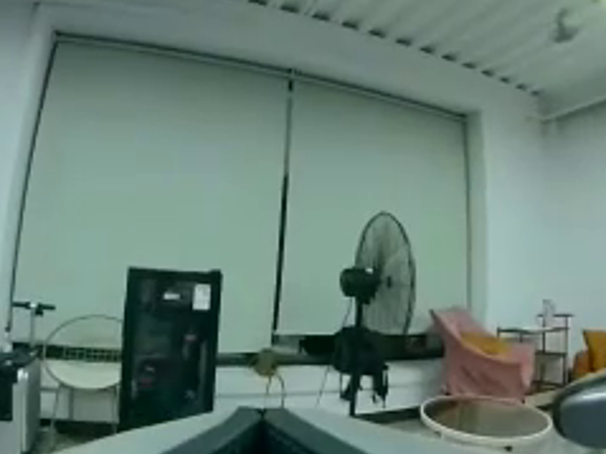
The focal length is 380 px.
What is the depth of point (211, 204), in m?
2.641
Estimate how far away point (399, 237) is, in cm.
214.3
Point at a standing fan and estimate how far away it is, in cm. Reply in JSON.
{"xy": [381, 270], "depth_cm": 214.5}
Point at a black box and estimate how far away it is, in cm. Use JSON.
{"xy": [173, 341], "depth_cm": 150.3}
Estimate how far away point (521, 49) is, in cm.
269.0
